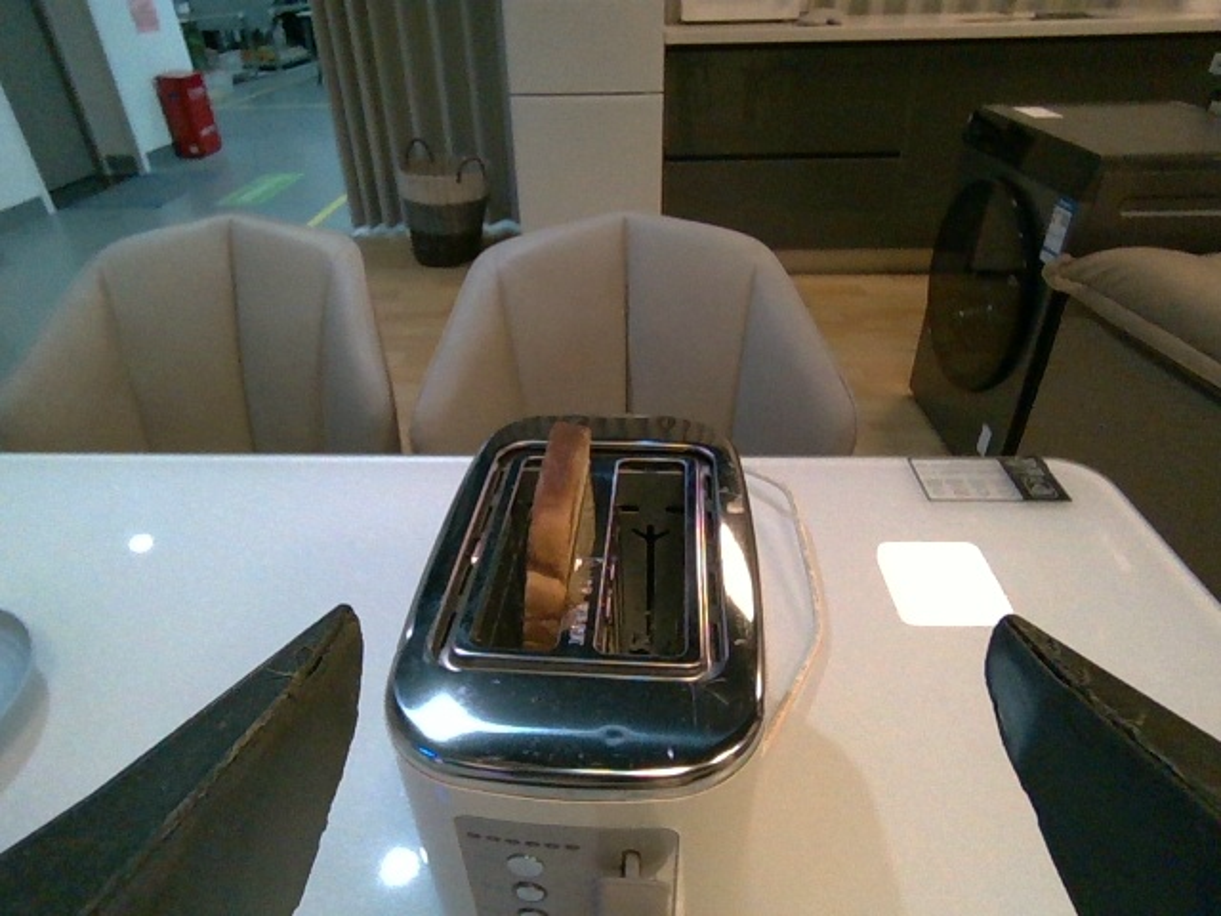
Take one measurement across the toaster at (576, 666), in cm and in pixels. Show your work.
Physical size ≈ 14.8 cm
Opposite edges: (393, 666), (764, 666)
Size in pixels = 764 − 393 = 371 px
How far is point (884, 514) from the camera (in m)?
0.694
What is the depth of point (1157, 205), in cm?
152.3
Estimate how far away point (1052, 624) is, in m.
0.580
